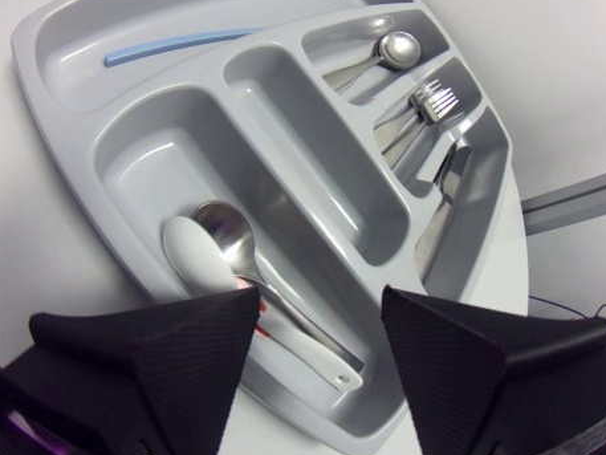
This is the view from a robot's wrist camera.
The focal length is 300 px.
The camera sees the metal spoon at 231,230 at a depth of 0.133 metres.
The white spoon at 195,251 sits 0.120 metres from the camera.
The organizer at 158,165 has a depth from the camera of 0.130 metres.
The distance from the camera to pixel 418,352 comes out to 0.081 metres.
